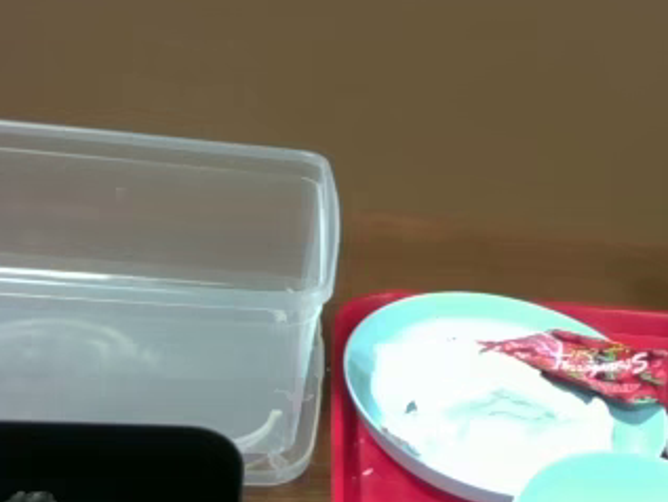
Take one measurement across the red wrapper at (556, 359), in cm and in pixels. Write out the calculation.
True size ≈ 11.2 cm
Edge pixels: (480, 345), (667, 381)
Apparent size = √((667 - 480)² + (381 - 345)²) = 190 px
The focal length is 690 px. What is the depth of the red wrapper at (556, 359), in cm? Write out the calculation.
Depth = focal length × true size / apparent size = 690 × 11.2 / 190 = 40.7 cm
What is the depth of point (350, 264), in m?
0.530
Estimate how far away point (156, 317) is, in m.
0.283
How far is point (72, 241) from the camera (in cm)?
43.7
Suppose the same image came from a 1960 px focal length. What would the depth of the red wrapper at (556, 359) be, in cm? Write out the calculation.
Depth = focal length × true size / apparent size = 1960 × 11.2 / 190 = 115.5 cm
